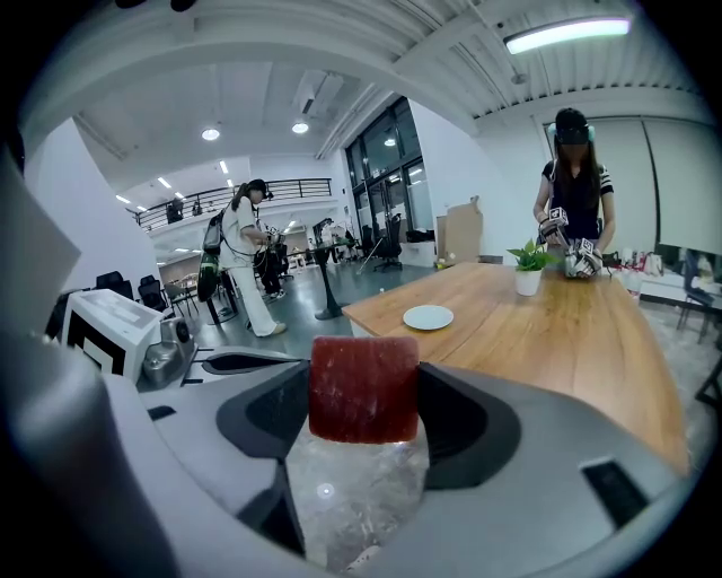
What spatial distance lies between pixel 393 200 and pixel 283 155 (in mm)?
4655

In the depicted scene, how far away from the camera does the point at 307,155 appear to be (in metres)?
5.668

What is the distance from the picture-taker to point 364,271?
12.767 feet

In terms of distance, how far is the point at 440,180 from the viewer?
3.007 m

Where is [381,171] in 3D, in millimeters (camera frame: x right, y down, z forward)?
(493, -3392, 4546)

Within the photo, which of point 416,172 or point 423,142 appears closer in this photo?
point 423,142

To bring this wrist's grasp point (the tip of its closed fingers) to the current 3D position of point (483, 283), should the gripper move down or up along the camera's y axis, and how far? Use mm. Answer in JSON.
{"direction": "up", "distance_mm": 55}

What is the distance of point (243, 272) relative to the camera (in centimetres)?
141.3

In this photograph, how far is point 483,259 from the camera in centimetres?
283.2

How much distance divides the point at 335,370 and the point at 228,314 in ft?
10.850

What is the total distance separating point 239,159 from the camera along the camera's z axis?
439.9 cm

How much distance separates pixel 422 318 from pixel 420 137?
423.4 cm

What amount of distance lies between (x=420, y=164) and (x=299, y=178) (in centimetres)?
451.7

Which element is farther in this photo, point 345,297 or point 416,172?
point 416,172

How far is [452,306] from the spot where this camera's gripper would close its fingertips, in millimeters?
561

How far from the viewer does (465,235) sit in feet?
9.450

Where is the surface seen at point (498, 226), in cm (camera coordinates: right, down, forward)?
(229.4, -100.3, 242.9)

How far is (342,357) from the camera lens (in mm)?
88

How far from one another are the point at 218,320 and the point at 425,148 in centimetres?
504.7

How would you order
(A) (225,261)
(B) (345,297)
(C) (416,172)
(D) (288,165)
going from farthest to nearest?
(D) (288,165)
(C) (416,172)
(B) (345,297)
(A) (225,261)

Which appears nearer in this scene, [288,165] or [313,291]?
[313,291]

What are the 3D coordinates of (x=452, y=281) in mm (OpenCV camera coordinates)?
(444, -13, 810)

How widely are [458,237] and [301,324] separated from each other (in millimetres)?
3080

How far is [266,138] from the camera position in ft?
13.781

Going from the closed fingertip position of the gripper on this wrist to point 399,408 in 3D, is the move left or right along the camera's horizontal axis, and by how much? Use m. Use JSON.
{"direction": "right", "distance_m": 0.025}

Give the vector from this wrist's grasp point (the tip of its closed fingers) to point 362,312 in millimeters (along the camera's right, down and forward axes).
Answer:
(-3, 57, 557)

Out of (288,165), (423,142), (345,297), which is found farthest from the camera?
(288,165)
